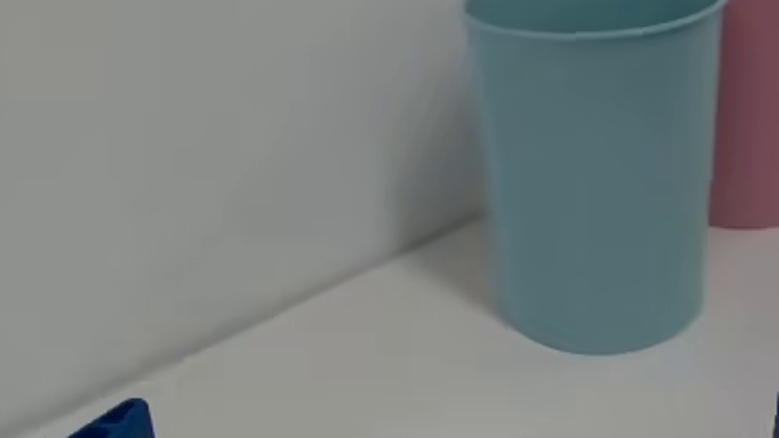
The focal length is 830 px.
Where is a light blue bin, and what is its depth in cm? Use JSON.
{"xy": [599, 118], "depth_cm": 46.6}
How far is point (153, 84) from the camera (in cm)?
52.1
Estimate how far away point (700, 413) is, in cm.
49.2
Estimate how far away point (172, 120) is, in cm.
53.6
